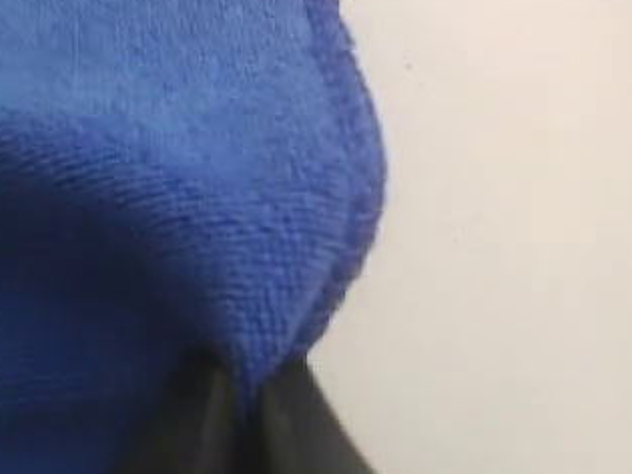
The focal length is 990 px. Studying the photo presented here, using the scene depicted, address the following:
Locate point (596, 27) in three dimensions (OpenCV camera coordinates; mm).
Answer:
(58, -43, 208)

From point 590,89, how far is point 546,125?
1.2cm

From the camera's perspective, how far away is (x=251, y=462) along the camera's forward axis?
103 mm

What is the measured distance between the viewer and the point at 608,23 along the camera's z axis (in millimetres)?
208

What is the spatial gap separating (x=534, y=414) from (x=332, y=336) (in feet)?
0.147

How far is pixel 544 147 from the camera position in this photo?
0.207 m

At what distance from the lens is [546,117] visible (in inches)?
8.12

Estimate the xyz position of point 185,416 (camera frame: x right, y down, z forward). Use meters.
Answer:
(-0.013, 0.018, 0.099)

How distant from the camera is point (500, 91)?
0.669ft

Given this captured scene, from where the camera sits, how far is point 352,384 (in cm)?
20.0

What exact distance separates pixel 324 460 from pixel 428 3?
129mm

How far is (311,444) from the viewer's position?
0.095 meters

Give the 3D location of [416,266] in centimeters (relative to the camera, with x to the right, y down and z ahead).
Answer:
(2.0, 0.6, 20.2)

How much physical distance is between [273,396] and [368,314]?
0.320 feet

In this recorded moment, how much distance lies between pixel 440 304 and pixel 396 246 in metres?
0.015

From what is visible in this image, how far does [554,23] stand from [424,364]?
75 mm

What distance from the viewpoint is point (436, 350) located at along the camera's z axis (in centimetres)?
20.3

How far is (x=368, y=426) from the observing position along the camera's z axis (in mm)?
201

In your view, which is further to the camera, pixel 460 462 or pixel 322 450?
pixel 460 462
